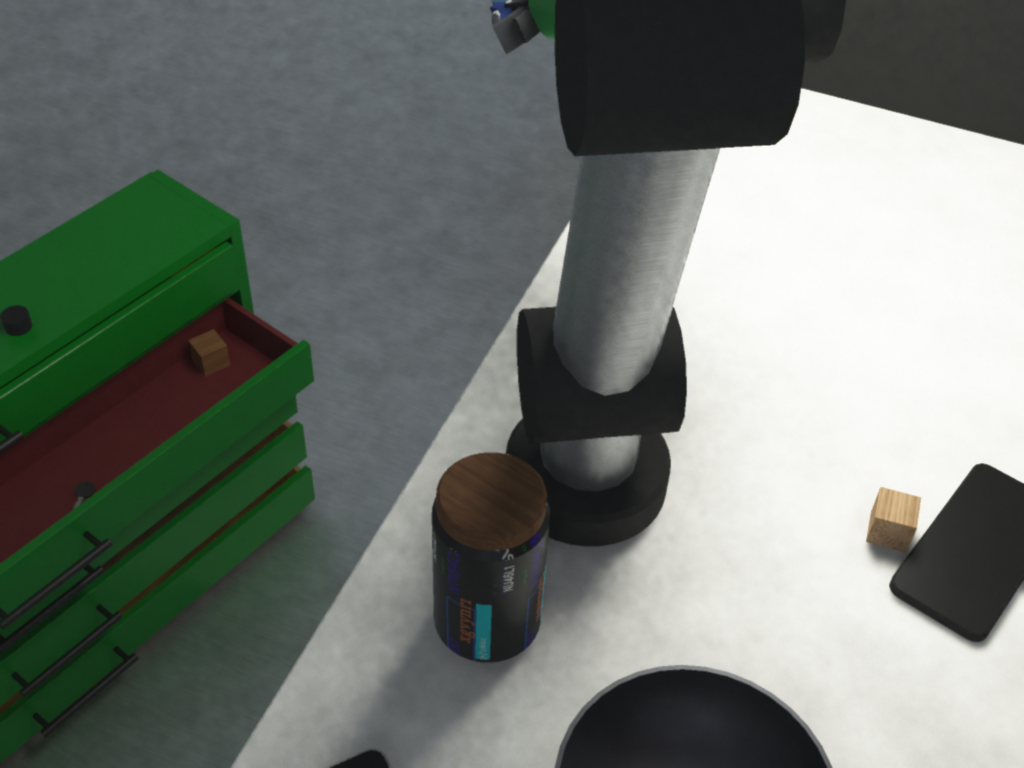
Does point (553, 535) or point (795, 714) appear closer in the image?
point (795, 714)

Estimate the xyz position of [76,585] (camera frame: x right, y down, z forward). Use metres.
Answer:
(-0.525, 0.243, 1.567)

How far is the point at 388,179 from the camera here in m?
2.518

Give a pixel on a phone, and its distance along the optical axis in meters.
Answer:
(968, 555), 0.911 meters

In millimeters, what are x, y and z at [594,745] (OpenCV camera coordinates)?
(50, 218, 783)

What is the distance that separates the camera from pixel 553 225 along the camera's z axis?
2.439 metres

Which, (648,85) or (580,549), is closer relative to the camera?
(648,85)

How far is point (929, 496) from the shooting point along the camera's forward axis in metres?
0.957

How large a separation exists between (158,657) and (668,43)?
143.5cm

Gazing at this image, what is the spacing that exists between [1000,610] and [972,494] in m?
0.100

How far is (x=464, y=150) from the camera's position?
101.94 inches

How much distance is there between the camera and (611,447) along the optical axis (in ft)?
2.868

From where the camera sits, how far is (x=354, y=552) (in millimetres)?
1914

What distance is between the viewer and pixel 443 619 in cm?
83.1

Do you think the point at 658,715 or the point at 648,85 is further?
the point at 658,715

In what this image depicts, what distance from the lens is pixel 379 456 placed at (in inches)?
80.35

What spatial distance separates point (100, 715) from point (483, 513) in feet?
3.790

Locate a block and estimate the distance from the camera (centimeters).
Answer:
(893, 519), 90.4 centimeters

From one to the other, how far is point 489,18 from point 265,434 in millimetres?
1476
